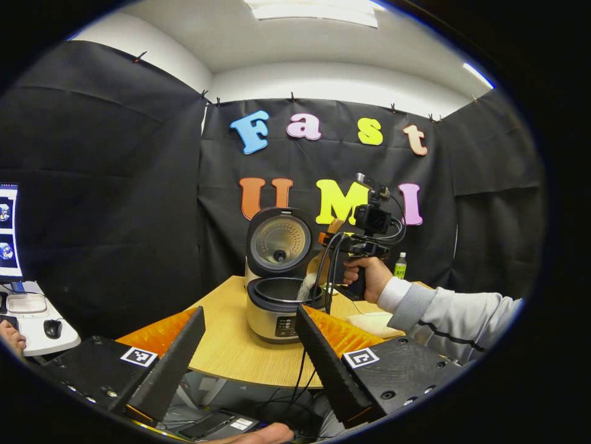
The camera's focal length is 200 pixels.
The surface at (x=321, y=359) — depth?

The camera is 88 millimeters from the surface at (x=321, y=359).

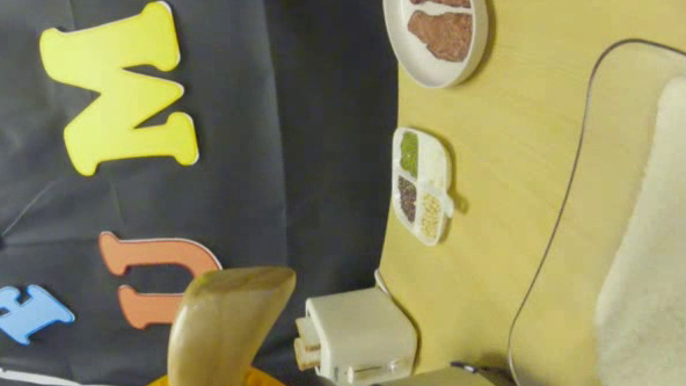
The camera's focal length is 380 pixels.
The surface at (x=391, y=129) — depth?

The camera is 723 millimeters from the surface at (x=391, y=129).

